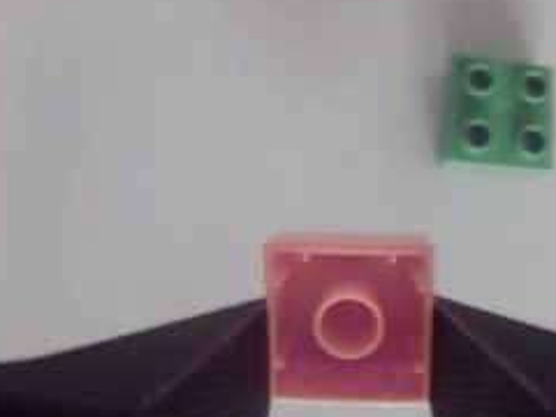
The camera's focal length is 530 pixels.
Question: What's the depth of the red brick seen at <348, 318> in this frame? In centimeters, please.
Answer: 9.5

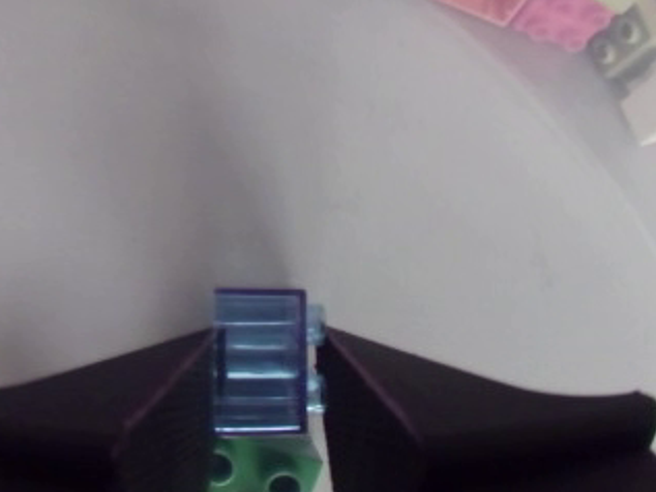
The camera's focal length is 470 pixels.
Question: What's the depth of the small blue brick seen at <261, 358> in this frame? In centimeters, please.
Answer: 9.9

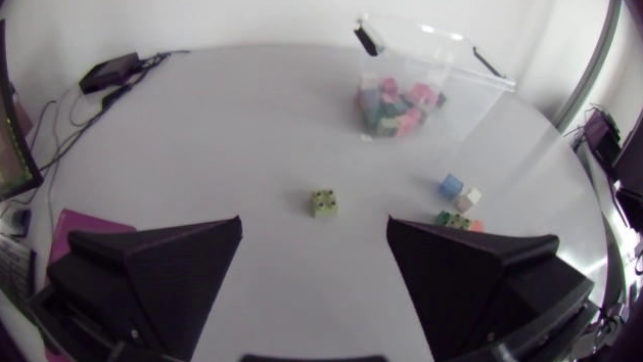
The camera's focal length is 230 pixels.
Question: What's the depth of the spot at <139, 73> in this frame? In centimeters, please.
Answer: 48.3

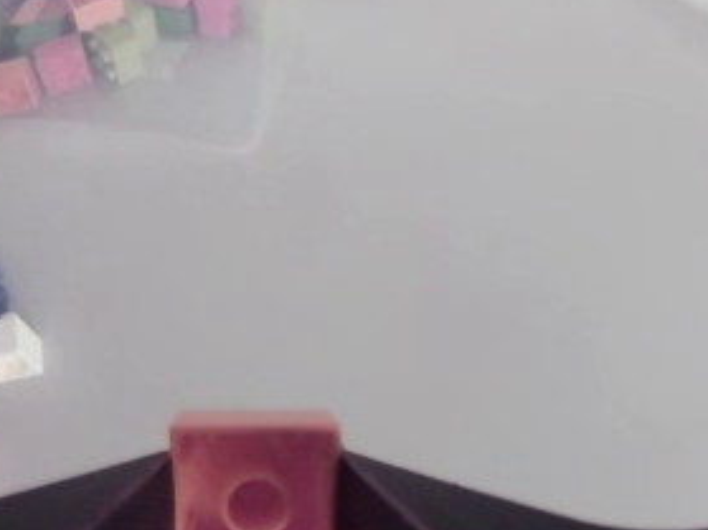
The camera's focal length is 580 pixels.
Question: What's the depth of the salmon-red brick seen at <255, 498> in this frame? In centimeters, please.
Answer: 9.5

